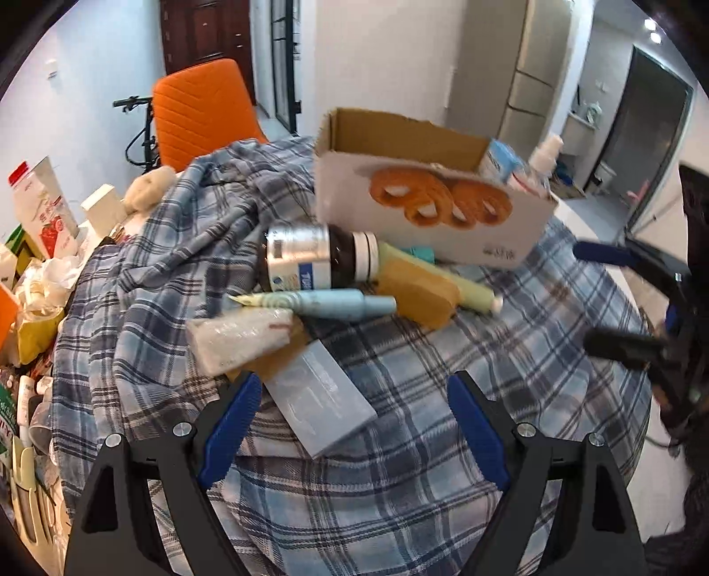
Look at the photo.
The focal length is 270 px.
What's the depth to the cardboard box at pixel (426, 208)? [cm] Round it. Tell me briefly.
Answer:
About 21 centimeters.
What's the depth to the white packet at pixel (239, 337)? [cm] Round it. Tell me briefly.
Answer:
About 13 centimeters.
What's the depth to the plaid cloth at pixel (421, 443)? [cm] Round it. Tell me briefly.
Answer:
About 15 centimeters.
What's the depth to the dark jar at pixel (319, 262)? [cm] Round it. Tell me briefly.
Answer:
About 18 centimeters.
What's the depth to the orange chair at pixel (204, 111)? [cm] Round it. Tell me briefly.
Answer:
About 72 centimeters.
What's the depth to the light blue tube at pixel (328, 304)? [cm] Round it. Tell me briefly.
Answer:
About 17 centimeters.
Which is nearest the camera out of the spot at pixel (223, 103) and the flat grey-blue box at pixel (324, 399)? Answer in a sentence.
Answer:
The flat grey-blue box at pixel (324, 399) is nearer.
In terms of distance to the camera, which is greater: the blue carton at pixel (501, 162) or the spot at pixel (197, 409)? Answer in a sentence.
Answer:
The blue carton at pixel (501, 162) is the farther one.
